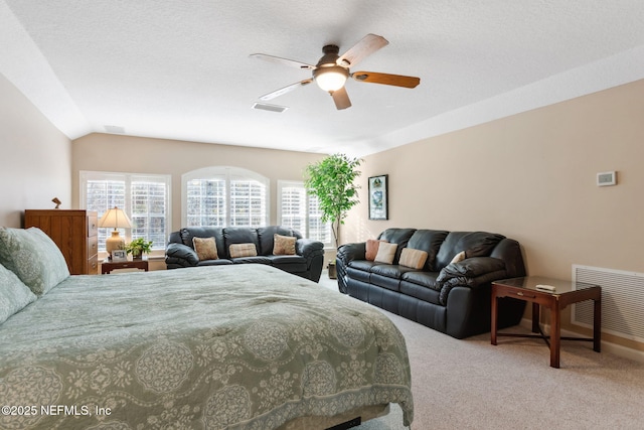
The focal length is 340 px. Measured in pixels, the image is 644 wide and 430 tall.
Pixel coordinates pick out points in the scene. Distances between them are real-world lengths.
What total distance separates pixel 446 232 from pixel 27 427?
4.59 meters

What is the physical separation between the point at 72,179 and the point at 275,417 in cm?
574

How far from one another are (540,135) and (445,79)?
131 centimetres

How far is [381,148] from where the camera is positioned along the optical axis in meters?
6.25

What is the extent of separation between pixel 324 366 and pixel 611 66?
3629 millimetres

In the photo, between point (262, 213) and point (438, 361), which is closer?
point (438, 361)

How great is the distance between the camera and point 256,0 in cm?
223

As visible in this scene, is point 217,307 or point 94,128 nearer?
point 217,307

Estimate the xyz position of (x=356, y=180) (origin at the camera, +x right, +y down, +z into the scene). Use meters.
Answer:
(0.72, -0.71, 7.01)

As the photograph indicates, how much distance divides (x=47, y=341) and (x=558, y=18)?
3.54m

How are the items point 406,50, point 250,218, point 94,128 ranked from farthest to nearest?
1. point 250,218
2. point 94,128
3. point 406,50

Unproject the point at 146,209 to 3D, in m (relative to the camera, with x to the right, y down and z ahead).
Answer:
(-3.08, -0.09, 5.97)

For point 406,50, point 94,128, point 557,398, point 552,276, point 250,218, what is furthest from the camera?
point 250,218

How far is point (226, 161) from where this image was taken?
661 centimetres

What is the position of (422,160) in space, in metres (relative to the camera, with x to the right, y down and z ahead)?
(1.60, -0.87, 5.43)

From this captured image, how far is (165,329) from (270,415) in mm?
582

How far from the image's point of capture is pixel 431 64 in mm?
3191

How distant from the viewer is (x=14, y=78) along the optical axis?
3.05 m

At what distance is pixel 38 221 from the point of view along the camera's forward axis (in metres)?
3.53

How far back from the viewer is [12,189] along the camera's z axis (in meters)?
3.21

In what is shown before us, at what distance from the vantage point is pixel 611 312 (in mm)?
3172

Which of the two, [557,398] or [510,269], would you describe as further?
[510,269]

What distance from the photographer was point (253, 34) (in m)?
2.65
